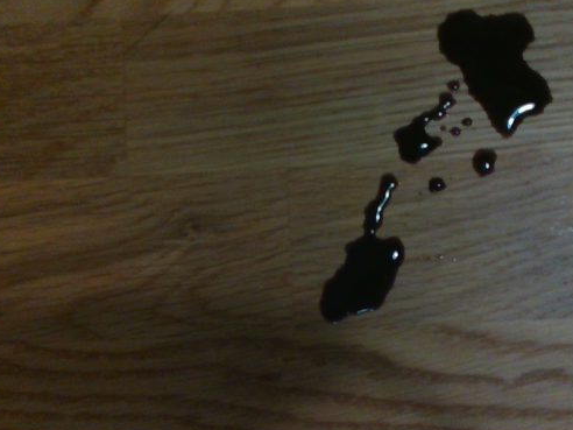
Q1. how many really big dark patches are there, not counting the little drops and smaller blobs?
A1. there are two big dark patches.

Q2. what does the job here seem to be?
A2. it looks like there's a mess to be wiped up, though no cleaning has visibly started.

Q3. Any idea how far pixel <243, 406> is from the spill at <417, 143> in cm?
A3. 13.0 cm

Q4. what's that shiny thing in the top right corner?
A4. a puddle of dark liquid

